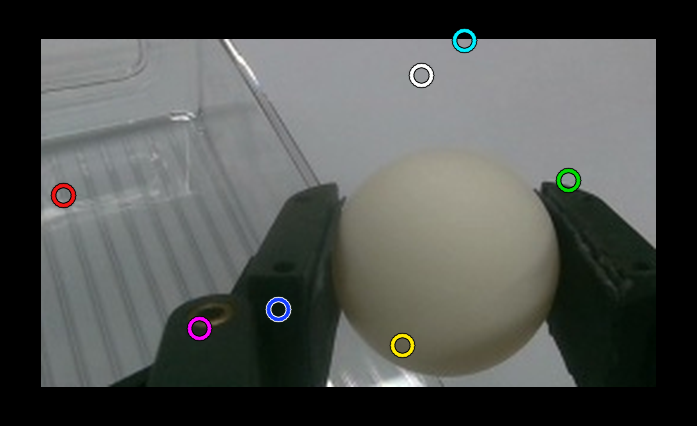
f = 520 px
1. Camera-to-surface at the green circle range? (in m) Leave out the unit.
0.29
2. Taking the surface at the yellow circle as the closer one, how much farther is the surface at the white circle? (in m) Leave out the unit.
0.24
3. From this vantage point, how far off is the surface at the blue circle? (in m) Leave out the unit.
0.07
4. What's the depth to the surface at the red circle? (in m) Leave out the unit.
0.23
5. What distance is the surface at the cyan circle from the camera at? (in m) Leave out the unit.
0.36
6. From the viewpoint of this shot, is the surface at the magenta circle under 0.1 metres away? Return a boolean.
True
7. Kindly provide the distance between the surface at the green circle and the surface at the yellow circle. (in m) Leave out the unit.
0.24
